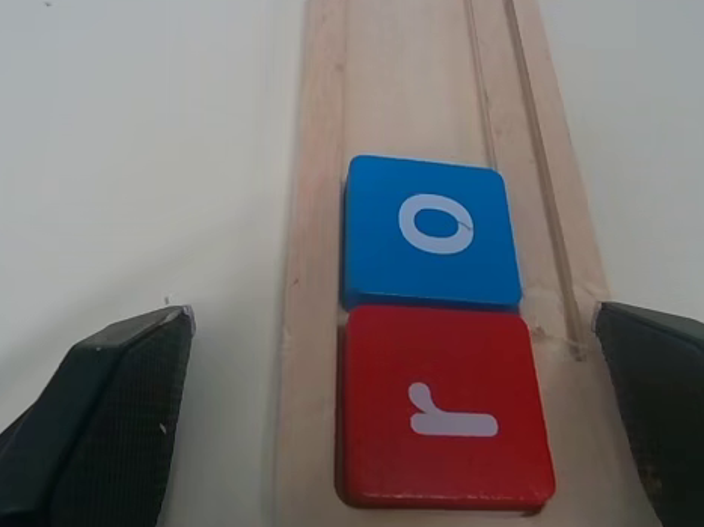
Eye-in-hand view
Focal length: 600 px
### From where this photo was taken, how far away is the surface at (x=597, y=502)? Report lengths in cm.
9 centimeters, roughly.

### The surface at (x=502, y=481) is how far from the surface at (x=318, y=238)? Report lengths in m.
That's roughly 0.05 meters.

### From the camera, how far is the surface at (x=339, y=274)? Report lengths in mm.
Maybe 108 millimeters.

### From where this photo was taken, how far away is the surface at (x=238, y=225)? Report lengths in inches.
Close to 5 inches.

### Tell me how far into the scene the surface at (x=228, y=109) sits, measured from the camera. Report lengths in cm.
Somewhere near 13 centimeters.

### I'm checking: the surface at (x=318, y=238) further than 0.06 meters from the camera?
yes

